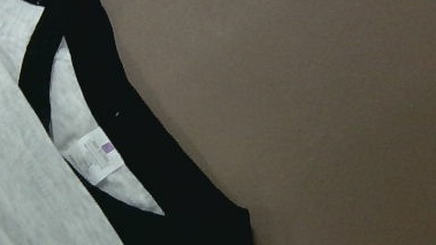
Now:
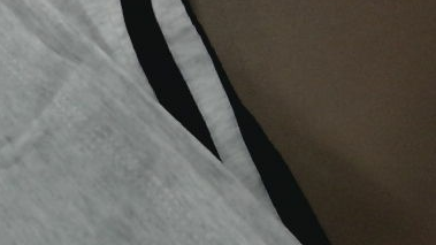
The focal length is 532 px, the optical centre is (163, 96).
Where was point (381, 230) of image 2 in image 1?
out of view
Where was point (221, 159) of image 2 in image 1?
out of view
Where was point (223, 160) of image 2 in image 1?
out of view
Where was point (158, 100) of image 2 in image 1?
out of view
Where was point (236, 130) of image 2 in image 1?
out of view
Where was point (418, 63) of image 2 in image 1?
out of view
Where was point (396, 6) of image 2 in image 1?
out of view
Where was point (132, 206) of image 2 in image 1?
out of view
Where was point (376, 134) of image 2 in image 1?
out of view
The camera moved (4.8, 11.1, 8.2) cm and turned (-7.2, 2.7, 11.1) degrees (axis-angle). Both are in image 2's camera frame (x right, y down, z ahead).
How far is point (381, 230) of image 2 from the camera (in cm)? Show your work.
Match in image 1: out of view, so can't triangulate
Depth by eye ~ 17.3 cm
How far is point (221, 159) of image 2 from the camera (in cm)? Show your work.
Match in image 1: out of view, so can't triangulate
Depth by eye ~ 18.1 cm
